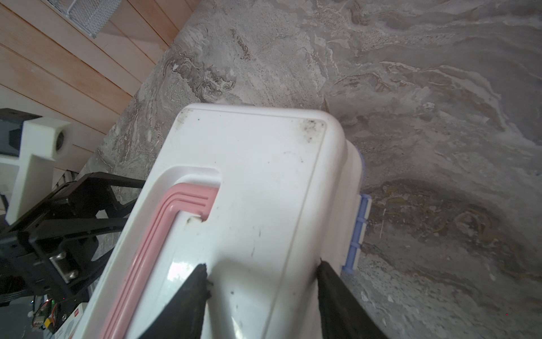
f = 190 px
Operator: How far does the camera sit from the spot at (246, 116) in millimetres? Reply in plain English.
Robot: I'd say 124 millimeters.
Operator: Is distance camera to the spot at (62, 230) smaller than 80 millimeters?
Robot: no
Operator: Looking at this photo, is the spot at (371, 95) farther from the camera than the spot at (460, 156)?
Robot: yes
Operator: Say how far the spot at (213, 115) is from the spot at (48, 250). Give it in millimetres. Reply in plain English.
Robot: About 164 millimeters, straight-line.
